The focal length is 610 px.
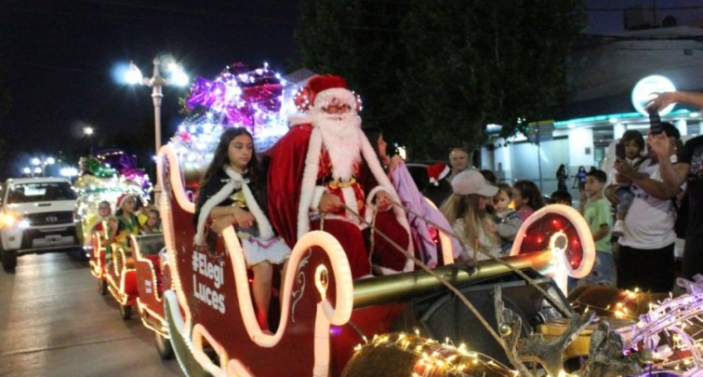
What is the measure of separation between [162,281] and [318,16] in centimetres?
1731

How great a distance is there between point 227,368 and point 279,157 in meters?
1.29

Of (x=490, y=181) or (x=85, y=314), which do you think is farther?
(x=85, y=314)

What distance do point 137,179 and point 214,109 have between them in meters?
9.43

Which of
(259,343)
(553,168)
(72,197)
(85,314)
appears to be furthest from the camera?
(553,168)

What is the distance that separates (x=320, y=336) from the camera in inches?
99.9

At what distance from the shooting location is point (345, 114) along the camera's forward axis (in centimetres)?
387

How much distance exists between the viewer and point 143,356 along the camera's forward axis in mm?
6302

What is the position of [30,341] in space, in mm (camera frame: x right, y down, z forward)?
(-3738, 1774, 7041)

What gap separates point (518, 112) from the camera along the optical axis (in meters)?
19.0

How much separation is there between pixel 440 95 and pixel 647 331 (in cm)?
1721

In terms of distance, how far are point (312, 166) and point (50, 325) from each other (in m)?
5.90

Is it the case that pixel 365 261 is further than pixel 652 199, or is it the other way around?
pixel 652 199

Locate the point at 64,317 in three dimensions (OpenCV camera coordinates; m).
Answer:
(-3.93, 1.77, 8.30)

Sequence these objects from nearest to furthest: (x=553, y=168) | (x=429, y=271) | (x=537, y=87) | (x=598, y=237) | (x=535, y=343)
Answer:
(x=535, y=343) → (x=429, y=271) → (x=598, y=237) → (x=537, y=87) → (x=553, y=168)

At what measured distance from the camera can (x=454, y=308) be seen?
261 centimetres

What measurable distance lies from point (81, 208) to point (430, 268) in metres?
12.5

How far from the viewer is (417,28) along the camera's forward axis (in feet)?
63.4

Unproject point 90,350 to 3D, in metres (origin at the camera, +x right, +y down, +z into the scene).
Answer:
(-2.82, 1.75, 6.56)

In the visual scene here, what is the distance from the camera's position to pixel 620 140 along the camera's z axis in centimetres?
501

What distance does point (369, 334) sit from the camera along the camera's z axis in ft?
9.44

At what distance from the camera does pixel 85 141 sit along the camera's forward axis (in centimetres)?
6342

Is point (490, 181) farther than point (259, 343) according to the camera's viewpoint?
Yes
